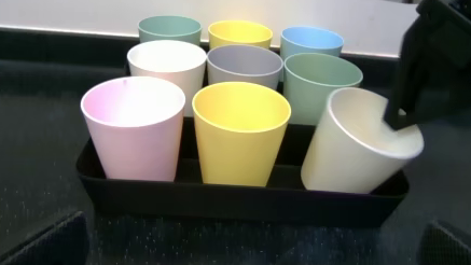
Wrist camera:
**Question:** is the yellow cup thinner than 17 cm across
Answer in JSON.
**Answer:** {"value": true}

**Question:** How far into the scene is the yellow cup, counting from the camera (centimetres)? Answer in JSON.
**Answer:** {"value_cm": 25.3}

